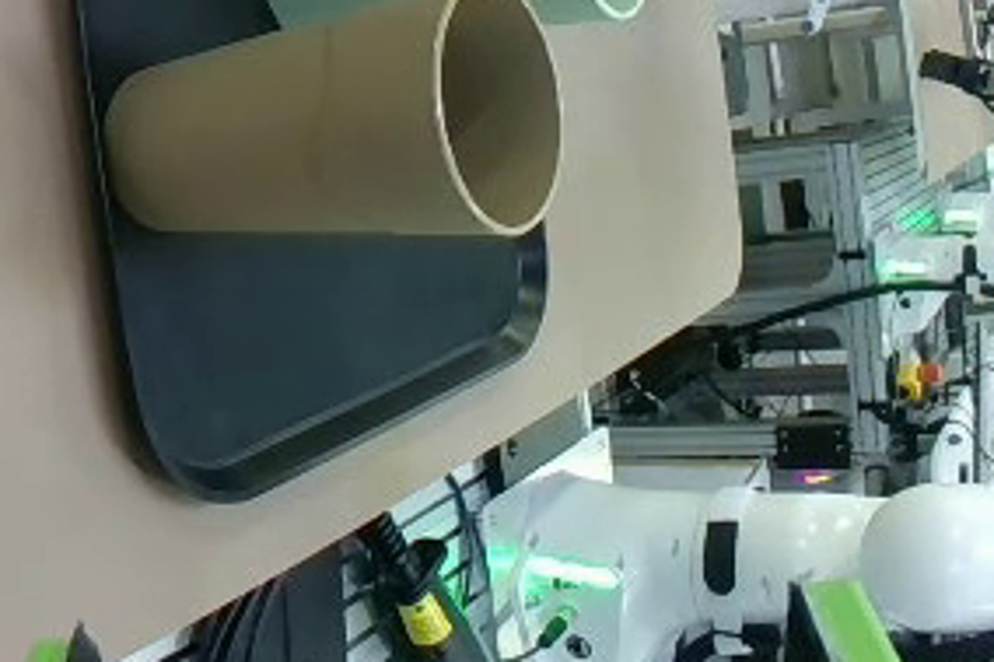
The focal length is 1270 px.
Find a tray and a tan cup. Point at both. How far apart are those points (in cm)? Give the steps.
Tray: at (267, 348), depth ≈ 54.8 cm
Tan cup: at (400, 113), depth ≈ 38.7 cm
Difference in the image plane ≈ 11.4 cm
Depth difference = 54.8 - 38.7 = 16.1 cm
Straight-line distance = sqrt(difference in the image plane^2 + depth difference^2) = sqrt(11.4^2 + 16.1^2) = 19.7 cm
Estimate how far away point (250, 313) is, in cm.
53.8
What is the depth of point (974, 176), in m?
3.11
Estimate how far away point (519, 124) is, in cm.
45.4
